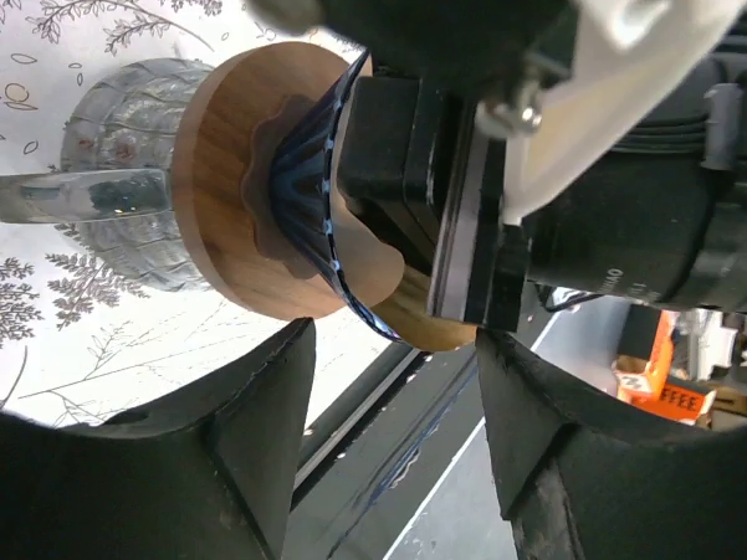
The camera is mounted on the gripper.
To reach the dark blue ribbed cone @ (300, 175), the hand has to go left.
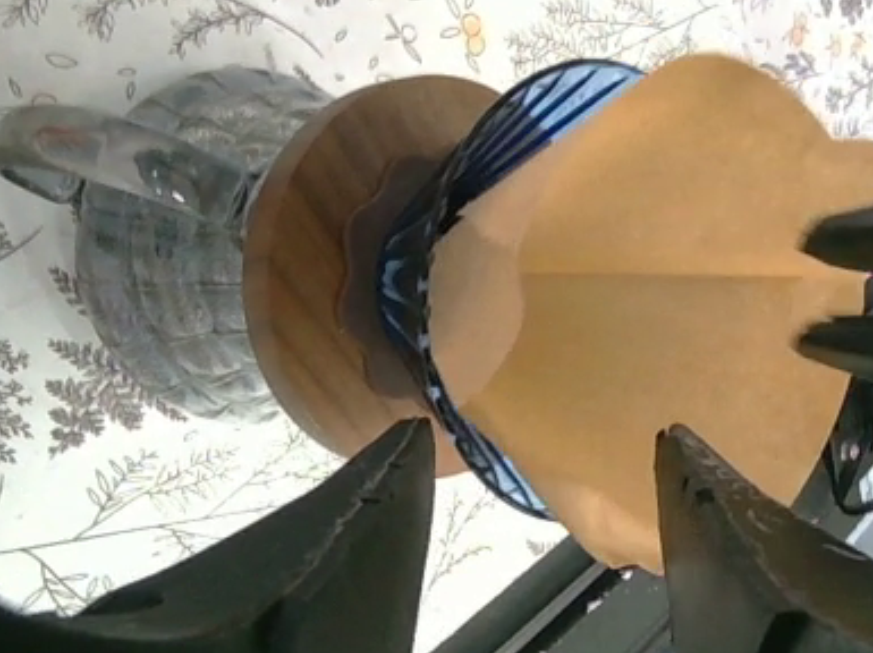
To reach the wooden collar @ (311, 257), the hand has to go left.
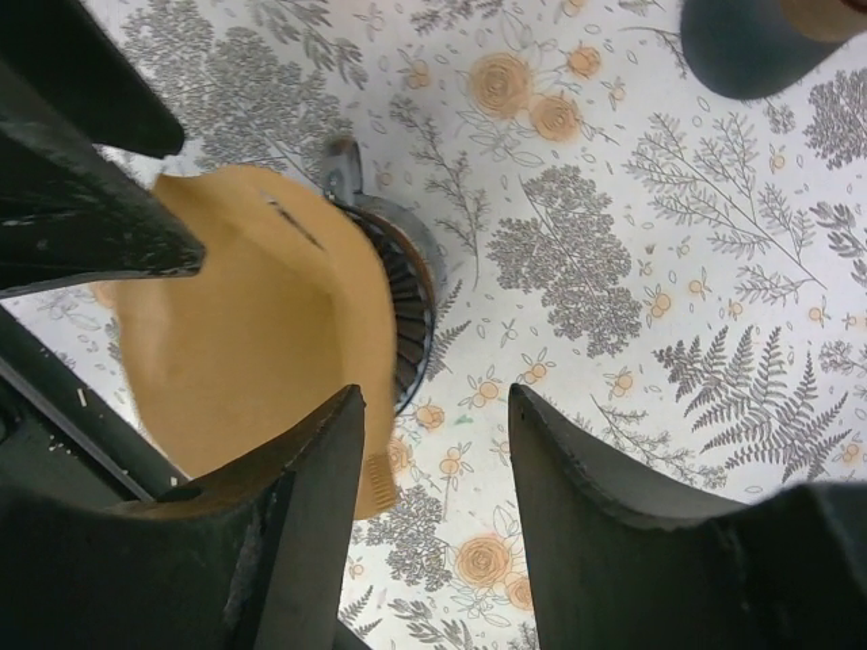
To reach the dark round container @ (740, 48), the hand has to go right.
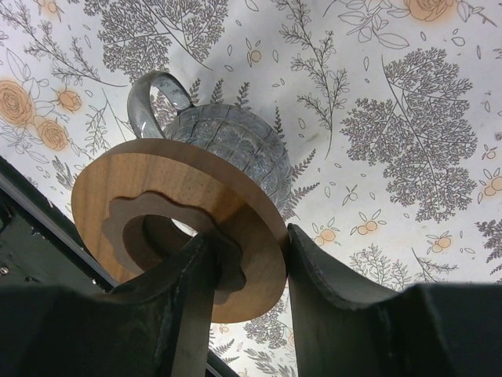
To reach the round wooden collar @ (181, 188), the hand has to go left.
